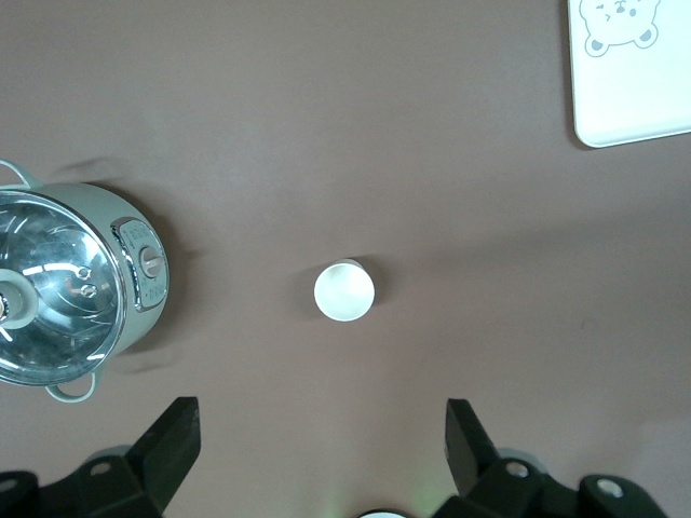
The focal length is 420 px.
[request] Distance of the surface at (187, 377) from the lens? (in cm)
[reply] Approx. 65.8 cm.
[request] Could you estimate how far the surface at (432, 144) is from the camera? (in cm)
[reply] Approx. 57.9 cm.
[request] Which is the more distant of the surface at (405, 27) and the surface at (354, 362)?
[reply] The surface at (354, 362).
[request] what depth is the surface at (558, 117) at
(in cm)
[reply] Approx. 56.8 cm.
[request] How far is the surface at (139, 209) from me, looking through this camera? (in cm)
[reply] Approx. 60.4 cm.
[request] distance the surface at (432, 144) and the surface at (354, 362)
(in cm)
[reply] Approx. 34.3 cm.
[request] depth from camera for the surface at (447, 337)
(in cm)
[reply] Approx. 63.7 cm.
